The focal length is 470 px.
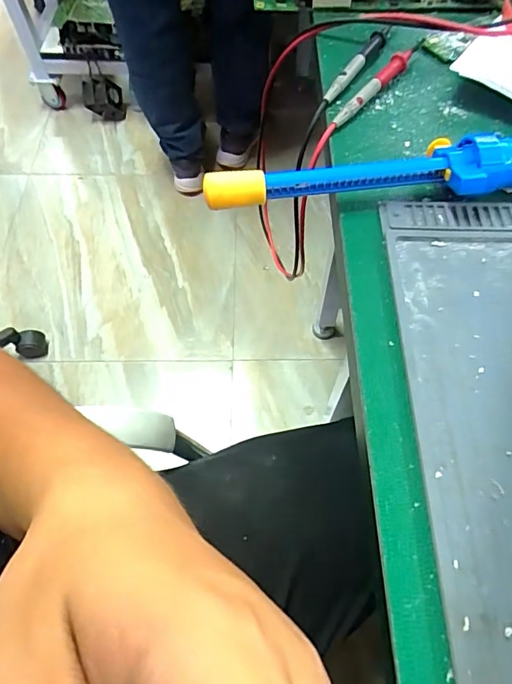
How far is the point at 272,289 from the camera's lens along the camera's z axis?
1.183 m

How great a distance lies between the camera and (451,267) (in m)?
0.251

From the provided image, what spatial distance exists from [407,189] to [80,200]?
1.268 metres

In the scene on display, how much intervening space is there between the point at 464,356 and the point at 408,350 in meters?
0.027

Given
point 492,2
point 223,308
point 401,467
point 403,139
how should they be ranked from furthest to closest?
point 223,308
point 492,2
point 403,139
point 401,467

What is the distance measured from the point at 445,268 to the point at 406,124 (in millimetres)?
129

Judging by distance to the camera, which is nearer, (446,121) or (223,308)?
(446,121)

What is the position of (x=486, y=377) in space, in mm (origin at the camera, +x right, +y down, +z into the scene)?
(109, 17, 219)

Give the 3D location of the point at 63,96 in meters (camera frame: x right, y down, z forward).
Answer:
(-0.622, -0.797, 1.505)

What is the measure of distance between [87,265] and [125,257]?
108mm

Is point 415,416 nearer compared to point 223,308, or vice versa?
point 415,416

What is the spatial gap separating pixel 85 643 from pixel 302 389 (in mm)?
962

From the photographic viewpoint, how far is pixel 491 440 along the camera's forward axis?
20.3cm

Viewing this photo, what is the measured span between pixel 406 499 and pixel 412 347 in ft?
0.238

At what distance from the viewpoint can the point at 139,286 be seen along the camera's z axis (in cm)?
118.3

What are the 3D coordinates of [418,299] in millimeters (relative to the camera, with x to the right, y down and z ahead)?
(85, -22, 240)

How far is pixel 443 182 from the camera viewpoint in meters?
0.268

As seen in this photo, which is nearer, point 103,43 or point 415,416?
point 415,416

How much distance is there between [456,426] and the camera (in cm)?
20.6

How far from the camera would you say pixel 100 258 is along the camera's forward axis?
1.248 meters

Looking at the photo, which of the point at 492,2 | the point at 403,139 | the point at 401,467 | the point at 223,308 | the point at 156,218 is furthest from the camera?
the point at 156,218

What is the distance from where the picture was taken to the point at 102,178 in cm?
138.7

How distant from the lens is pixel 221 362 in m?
1.088
